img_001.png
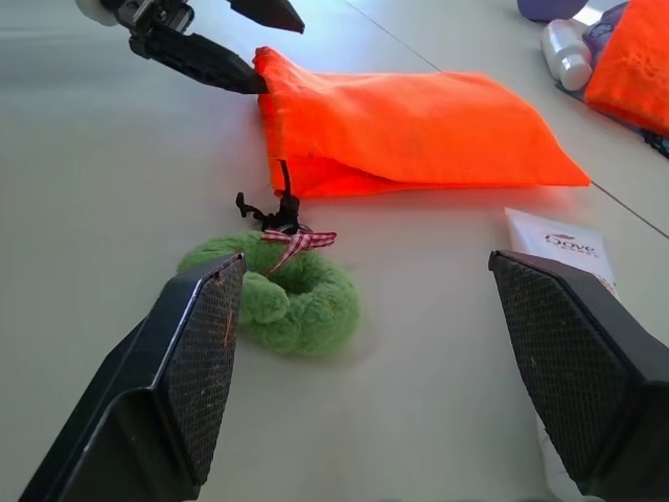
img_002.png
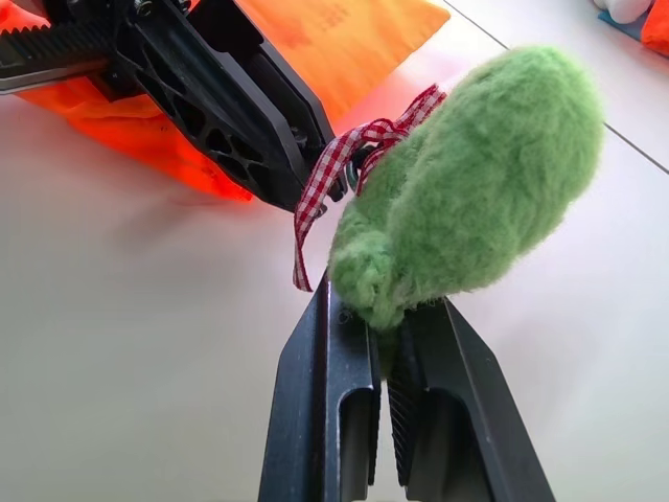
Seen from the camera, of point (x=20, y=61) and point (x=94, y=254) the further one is point (x=94, y=254).
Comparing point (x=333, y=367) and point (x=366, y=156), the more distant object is point (x=366, y=156).
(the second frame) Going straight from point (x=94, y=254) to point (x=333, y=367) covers 11cm.
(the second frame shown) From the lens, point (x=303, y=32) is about 21cm away.
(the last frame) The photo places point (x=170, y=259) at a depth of 14cm.
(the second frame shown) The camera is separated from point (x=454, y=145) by 6cm.
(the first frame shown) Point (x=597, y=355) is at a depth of 6cm.
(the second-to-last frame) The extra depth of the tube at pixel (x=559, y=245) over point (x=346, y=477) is 10cm.
